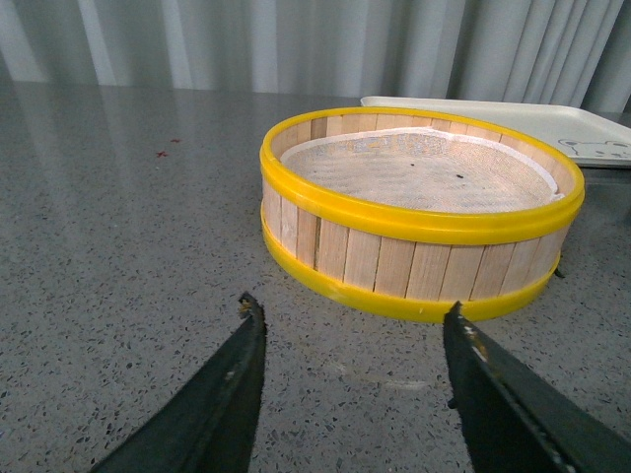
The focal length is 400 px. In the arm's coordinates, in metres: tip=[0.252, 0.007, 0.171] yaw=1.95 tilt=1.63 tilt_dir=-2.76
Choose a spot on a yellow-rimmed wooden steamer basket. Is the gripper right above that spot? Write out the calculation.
Yellow-rimmed wooden steamer basket: at (388, 260)
Going straight down, the gripper lands: below the picture
Error right in the picture: about 0.029 m
Error up in the picture: about 0.095 m
Picture right, in the arm's axes = (cos(yaw), sin(yaw)) = (cos(1.95), sin(1.95)) = (-0.370, 0.929)
Picture up, in the arm's axes = (-sin(yaw), cos(yaw)) = (-0.929, -0.370)
Move = error right * picture right + error up * picture up = 0.029 * (-0.370, 0.929) + 0.095 * (-0.929, -0.370) = (-0.099, -0.008) m
Goal = tip + move = (0.252, 0.007) + (-0.099, -0.008) = (0.153, -0.001) m
Length of the move = sqrt((-0.099)^2 + (-0.008)^2) = 0.099 m
Lined up (within 0.02 m)? 0.099 >= 0.02, so no
